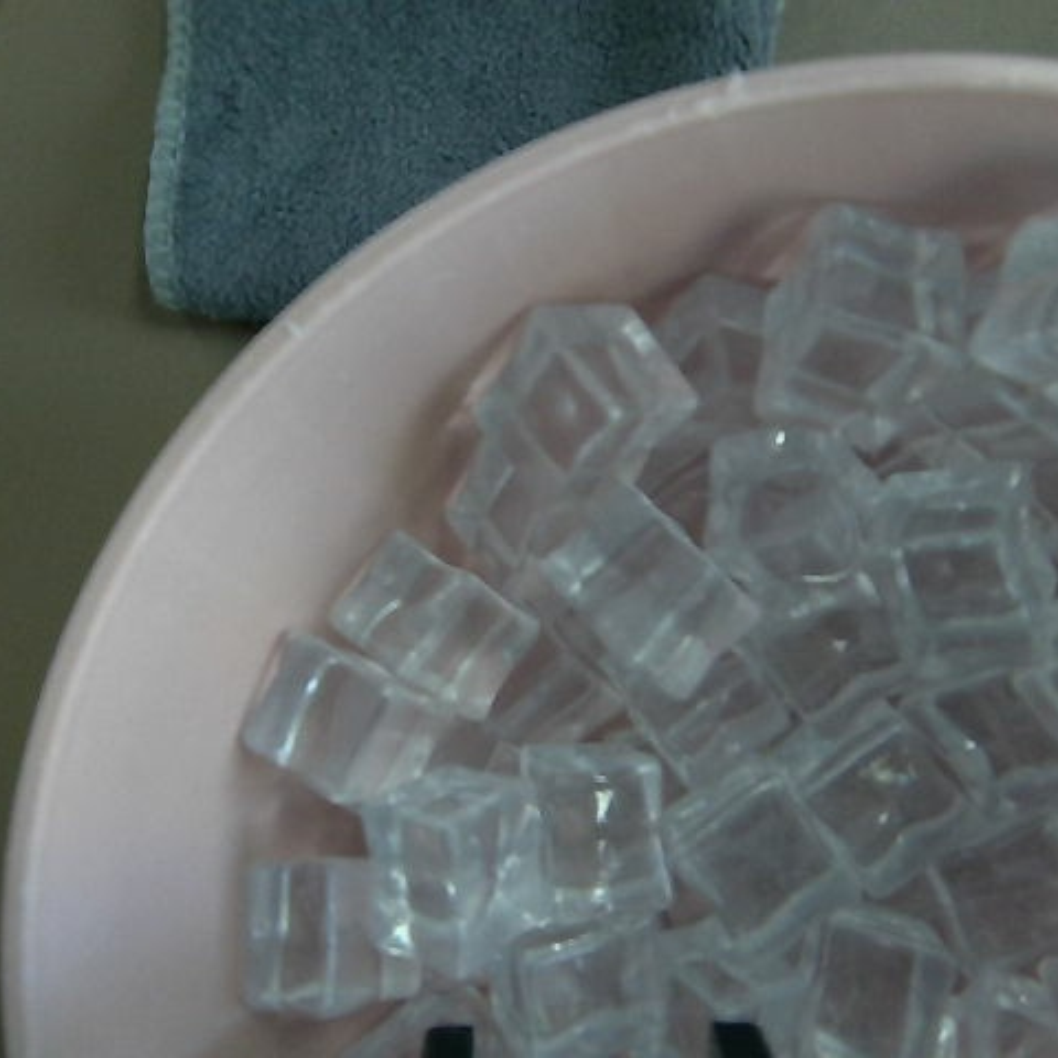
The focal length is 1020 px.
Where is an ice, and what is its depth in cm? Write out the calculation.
Pixel: (314, 959)
Edge pixels: (332, 860), (332, 1015)
Size in pixels = 1015 - 860 = 155 px
Actual size: about 2.5 cm
Depth = focal length * actual size / size in pixels = 1020 * 2.5 / 155 = 16.5 cm
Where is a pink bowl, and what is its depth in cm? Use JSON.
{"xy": [309, 452], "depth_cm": 15.8}
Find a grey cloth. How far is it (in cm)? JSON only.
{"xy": [314, 120], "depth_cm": 20.9}
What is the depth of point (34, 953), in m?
0.124
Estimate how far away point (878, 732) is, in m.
0.140
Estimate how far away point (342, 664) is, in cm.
16.8
